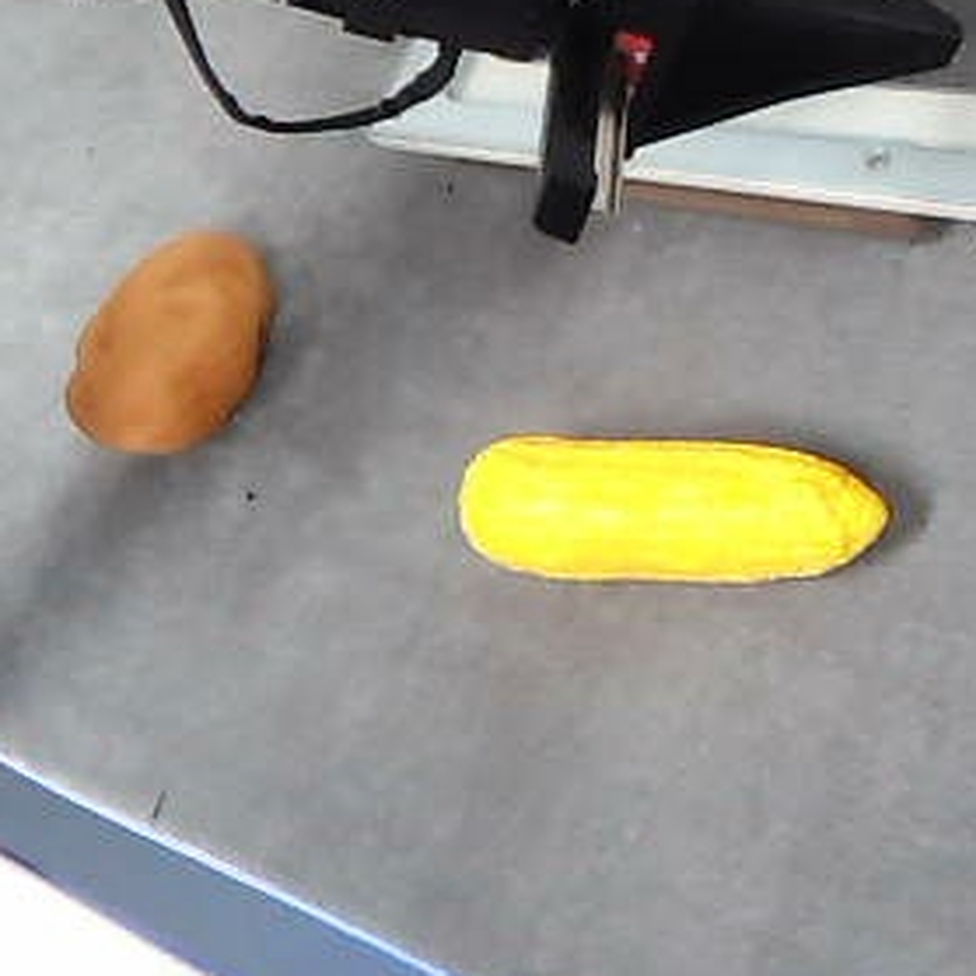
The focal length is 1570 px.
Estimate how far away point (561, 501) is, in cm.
47.2
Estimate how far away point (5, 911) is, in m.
0.552
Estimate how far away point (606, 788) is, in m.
0.464
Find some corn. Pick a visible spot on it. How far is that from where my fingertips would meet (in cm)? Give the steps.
Where the fingertips would meet: at (516, 585), depth ≈ 13.4 cm
Corn: at (687, 512), depth ≈ 45.2 cm
Ahead = object depth - fingertip depth = 45.2 - 13.4 = 31.8 cm
Right of the fingertips ≈ 4.9 cm
Down from the fingertips ≈ 4.0 cm
Distance = √(ahead² + right² + down²) = √(31.8² + 4.9² + 4.0²) = 32.4 cm
